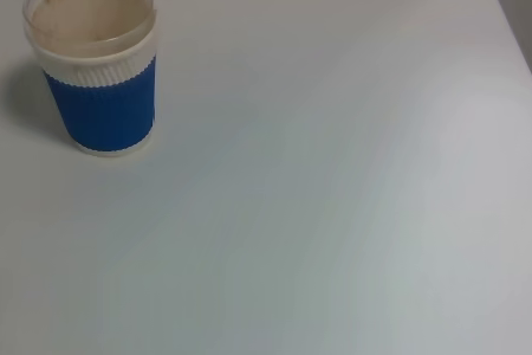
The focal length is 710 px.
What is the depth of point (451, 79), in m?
0.516
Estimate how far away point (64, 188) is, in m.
0.443
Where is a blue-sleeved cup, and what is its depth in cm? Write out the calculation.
Position in the image: (89, 19)
Edges: (40, 63), (155, 63)
Size in pixels = 155 - 40 = 115 px
Actual size ≈ 6.6 cm
Distance = focal length · actual size / size in pixels = 710 · 6.6 / 115 = 40.7 cm
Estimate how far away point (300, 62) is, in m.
0.525
